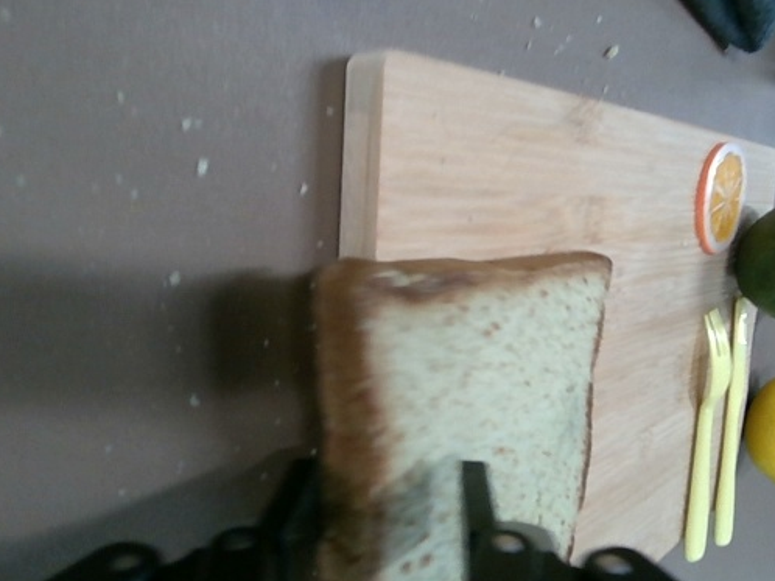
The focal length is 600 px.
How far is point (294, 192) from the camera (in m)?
0.159
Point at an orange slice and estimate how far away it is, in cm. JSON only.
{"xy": [721, 179], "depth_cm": 30.8}
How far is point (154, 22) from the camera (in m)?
0.129
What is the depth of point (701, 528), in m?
0.359
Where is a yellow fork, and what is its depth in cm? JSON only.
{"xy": [718, 368], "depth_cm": 32.7}
